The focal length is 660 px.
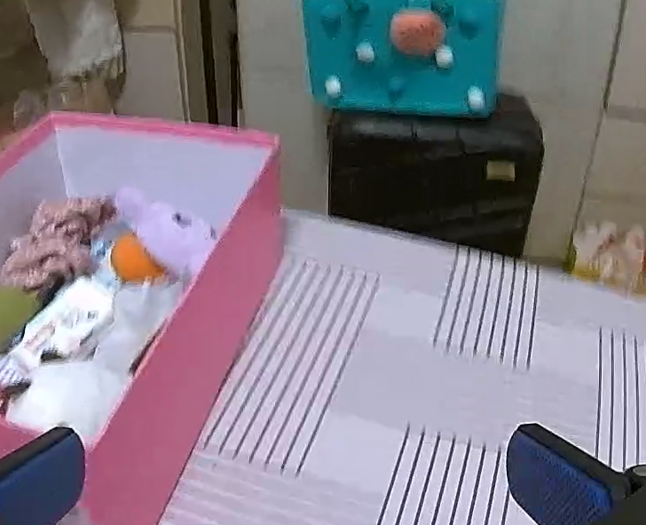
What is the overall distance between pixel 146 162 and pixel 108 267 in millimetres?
87

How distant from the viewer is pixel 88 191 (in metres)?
0.532

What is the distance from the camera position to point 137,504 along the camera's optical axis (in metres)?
0.310

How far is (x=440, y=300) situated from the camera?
1.617 feet

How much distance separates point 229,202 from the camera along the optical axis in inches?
19.57

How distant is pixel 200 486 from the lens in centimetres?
36.0

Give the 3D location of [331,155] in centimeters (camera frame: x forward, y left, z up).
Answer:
(104.9, -1.4, 17.0)

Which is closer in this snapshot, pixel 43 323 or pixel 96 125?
pixel 43 323

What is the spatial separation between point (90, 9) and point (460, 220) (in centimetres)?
83.4

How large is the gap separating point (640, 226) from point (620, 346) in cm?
92.7

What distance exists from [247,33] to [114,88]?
40.1cm

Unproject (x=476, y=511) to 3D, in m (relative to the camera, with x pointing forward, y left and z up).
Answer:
(0.352, -0.089, -0.141)

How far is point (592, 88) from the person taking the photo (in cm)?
110.7

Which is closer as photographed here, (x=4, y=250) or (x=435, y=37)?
(x=4, y=250)

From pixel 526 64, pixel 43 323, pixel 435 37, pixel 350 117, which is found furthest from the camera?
pixel 526 64

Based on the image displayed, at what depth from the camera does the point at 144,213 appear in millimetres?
420

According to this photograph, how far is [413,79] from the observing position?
0.975 meters

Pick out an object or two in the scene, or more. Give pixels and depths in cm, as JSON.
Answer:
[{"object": "pink box", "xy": [145, 450], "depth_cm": 30.6}, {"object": "purple plush", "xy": [171, 226], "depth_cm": 41.3}, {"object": "striped tablecloth", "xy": [437, 378], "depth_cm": 43.2}, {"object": "pink floral cloth", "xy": [56, 236], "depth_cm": 44.9}]
